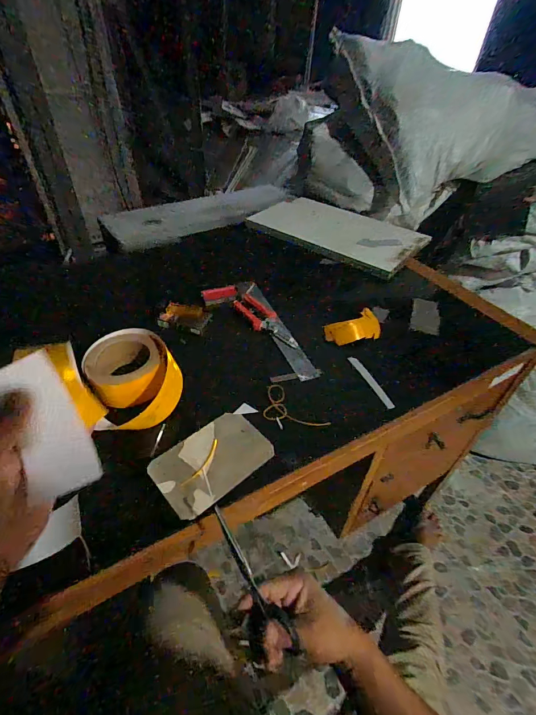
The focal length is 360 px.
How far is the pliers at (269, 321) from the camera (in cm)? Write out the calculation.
Edges: (237, 299), (296, 348)
Real size across the line of sight ≈ 14.8 cm
Size in the image = sqrt((296 - 237)^2 + (348 - 299)^2) = 77 px
Distance = focal length * real size / size in the image = 360 * 14.8 / 77 = 69.2 cm
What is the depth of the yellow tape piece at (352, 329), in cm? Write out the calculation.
Edges: (323, 333), (379, 322)
Real size across the line of sight ≈ 10.8 cm
Size in the image = sqrt((379 - 323)^2 + (333 - 322)^2) = 57 px
Distance = focal length * real size / size in the image = 360 * 10.8 / 57 = 68.2 cm
